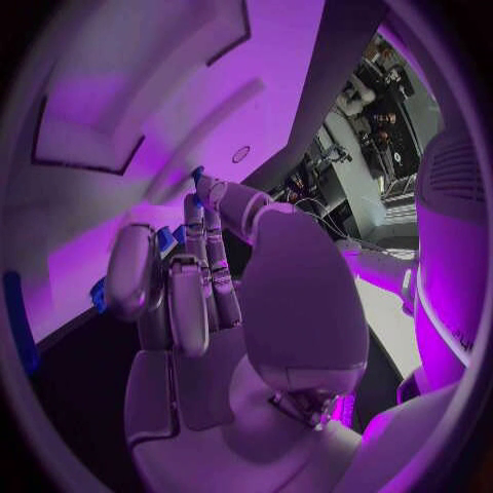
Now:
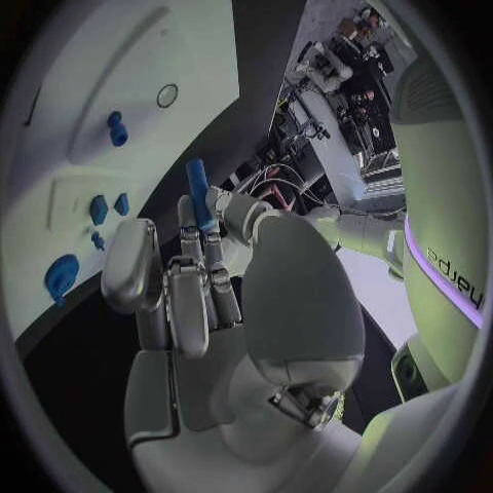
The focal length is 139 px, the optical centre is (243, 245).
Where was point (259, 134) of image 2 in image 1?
[292, 165]
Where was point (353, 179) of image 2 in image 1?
[373, 203]
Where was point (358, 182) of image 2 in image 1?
[378, 207]
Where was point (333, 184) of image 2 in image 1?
[353, 209]
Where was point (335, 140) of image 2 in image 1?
[357, 163]
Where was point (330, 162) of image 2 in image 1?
[351, 186]
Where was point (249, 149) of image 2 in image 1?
[280, 177]
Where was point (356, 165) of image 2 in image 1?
[377, 190]
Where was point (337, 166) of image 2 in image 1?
[358, 190]
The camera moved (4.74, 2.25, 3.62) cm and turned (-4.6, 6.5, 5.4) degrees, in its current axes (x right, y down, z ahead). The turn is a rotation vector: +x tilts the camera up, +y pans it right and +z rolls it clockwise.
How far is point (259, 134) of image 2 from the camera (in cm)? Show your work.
Match in image 1: (292, 165)
Lens distortion: too large to triangulate
Depth by eye: about 40.8 cm
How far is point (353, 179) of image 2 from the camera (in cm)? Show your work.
Match in image 1: (373, 203)
Lens distortion: too large to triangulate
Depth by eye: about 243.5 cm
